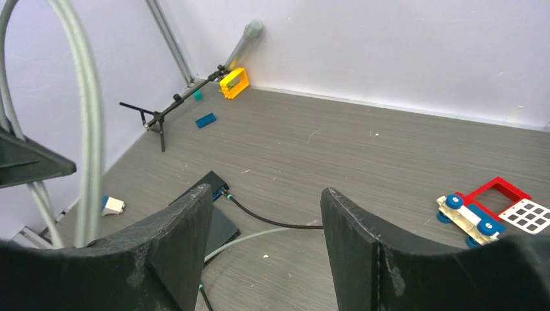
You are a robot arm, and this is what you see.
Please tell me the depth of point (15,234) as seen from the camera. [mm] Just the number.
748
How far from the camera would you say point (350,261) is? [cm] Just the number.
9.5
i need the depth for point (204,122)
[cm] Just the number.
89.7
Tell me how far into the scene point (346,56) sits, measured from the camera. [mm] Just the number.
758
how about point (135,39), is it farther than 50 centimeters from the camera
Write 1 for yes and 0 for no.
1
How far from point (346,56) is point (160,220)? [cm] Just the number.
76.5
